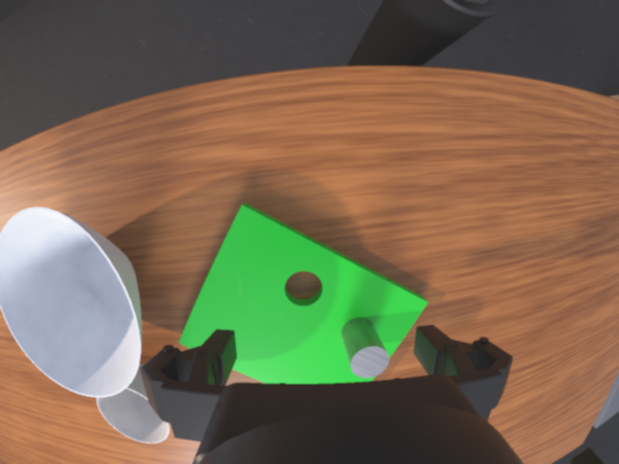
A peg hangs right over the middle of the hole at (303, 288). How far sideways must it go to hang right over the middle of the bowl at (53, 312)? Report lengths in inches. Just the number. 7
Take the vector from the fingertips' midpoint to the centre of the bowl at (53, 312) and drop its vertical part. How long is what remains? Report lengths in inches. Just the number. 7
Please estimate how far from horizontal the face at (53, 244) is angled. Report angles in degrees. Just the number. 60
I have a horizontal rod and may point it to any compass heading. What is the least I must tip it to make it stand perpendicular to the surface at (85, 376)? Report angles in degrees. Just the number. 25
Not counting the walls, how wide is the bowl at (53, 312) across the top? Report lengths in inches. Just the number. 5
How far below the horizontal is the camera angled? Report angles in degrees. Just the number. 78
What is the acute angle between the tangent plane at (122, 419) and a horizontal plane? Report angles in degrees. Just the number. 78
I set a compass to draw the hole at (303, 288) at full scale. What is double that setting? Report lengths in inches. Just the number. 1
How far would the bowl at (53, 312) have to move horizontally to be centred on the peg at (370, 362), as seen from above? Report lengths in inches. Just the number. 8
